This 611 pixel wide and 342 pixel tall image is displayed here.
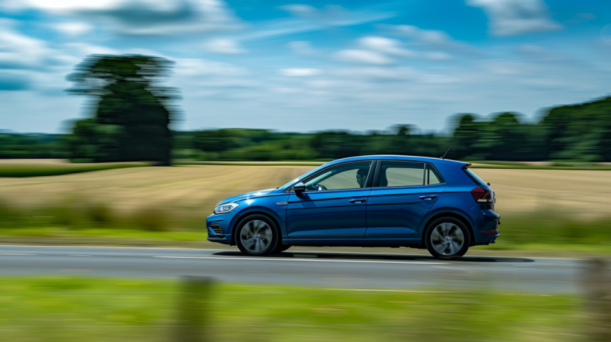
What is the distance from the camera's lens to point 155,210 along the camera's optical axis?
17047 millimetres

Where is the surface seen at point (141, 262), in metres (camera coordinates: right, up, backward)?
(-2.53, -1.41, -10.04)

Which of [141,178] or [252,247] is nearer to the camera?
[252,247]

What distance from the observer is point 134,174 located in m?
60.2

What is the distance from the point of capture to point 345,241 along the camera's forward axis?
1033 centimetres

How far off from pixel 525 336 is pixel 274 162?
6898cm

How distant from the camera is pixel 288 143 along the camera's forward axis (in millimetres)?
72312

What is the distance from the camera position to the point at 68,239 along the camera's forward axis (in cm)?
1447

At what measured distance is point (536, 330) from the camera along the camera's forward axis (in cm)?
501

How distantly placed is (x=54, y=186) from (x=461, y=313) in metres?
40.9

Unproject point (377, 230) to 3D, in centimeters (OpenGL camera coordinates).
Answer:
(112, -94, -1024)

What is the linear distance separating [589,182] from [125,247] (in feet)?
143

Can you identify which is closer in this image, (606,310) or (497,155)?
(606,310)

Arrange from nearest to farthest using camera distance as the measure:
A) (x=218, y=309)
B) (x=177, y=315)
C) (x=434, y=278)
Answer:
1. (x=177, y=315)
2. (x=218, y=309)
3. (x=434, y=278)

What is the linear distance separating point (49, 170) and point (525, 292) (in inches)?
2303

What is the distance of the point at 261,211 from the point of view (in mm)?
10539

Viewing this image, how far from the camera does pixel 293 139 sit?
71000mm

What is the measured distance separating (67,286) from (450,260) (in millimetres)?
5786

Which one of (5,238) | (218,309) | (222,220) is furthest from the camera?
(5,238)

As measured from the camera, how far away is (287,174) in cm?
4572

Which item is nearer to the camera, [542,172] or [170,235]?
[170,235]

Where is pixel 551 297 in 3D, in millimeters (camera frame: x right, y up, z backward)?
(2605, -1335, -6895)

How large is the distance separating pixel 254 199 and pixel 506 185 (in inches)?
1350
